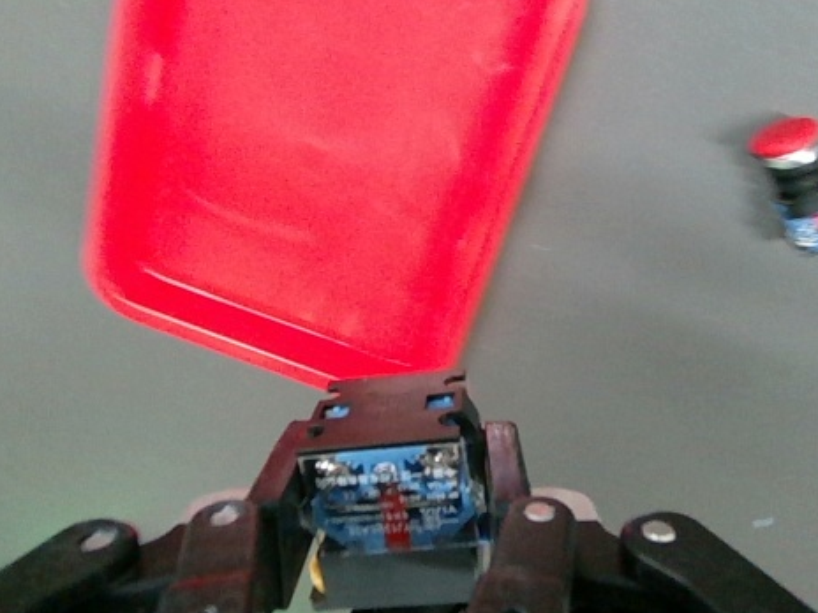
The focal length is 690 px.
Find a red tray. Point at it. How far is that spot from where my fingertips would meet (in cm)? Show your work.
Where the fingertips would meet: pixel (403, 489), depth ≈ 16.4 cm
Red tray: pixel (344, 39), depth ≈ 42.9 cm
Forward = object depth − fingertip depth = 42.9 − 16.4 = 26.5 cm
Right of the fingertips ≈ -5.3 cm
Down from the fingertips ≈ -18.3 cm
Total distance = √(forward² + right² + down²) = √(26.5² + (-5.3)² + (-18.3)²) = 32.6 cm
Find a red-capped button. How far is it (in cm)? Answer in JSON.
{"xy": [783, 136], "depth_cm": 39.9}
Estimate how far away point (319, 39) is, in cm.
43.1
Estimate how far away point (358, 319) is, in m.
0.494
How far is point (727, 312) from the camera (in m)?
0.458
